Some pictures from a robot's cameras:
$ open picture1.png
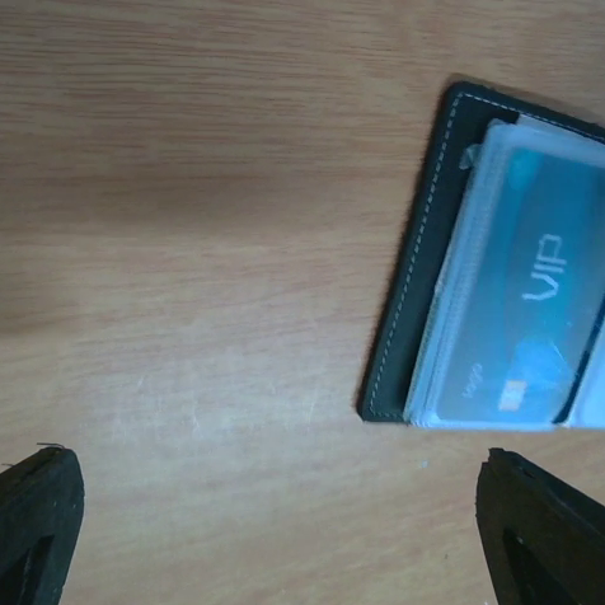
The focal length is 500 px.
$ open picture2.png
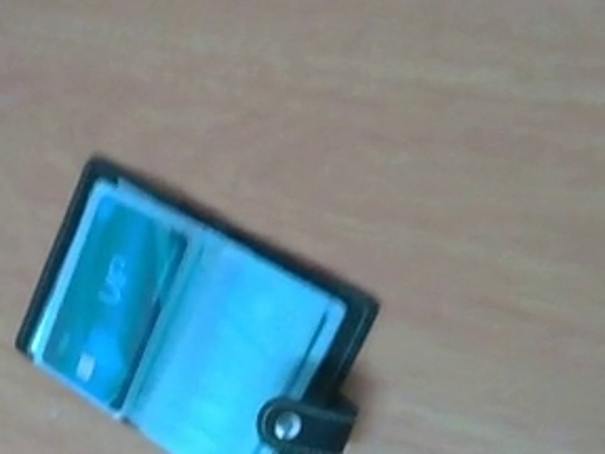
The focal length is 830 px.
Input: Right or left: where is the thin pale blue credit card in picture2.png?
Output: left
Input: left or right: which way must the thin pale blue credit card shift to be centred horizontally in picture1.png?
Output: left
